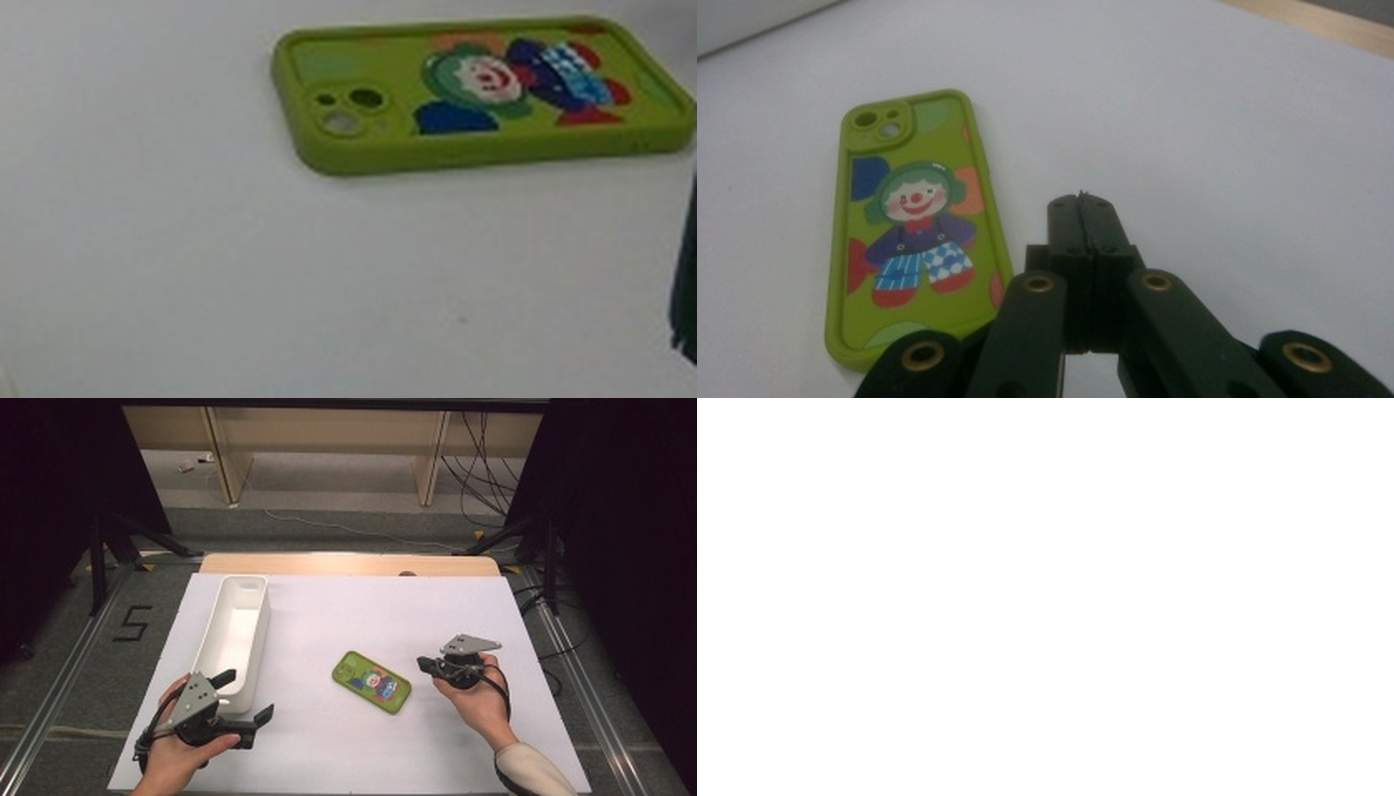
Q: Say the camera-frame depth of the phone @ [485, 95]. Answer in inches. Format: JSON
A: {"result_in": 12.5}
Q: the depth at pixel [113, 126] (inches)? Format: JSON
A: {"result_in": 11.5}
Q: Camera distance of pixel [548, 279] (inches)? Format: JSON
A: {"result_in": 10.6}
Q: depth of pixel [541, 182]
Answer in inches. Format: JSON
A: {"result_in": 12.1}
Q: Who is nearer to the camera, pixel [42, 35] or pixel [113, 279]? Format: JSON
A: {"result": "pixel [113, 279]"}
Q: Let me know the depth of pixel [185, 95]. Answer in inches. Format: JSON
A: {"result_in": 12.3}
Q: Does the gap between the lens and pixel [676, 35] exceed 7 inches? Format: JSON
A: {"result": true}
